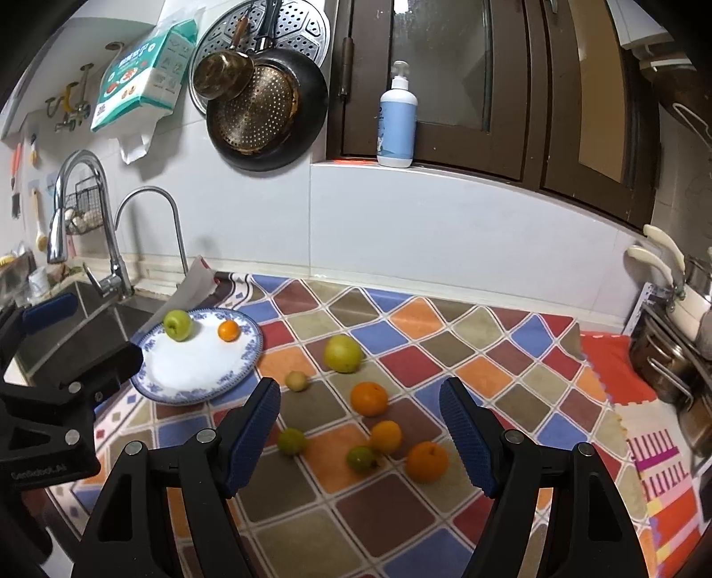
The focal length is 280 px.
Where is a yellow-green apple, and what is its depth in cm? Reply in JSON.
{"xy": [341, 353], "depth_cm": 33.5}
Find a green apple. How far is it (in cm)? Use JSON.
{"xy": [177, 324], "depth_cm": 35.5}
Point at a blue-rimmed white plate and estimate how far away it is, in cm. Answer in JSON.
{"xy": [155, 391], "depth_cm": 27.0}
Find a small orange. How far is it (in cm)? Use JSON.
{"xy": [229, 330], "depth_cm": 37.7}
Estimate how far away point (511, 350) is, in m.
0.41
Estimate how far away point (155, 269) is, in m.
0.56
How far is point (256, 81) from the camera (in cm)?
29.6
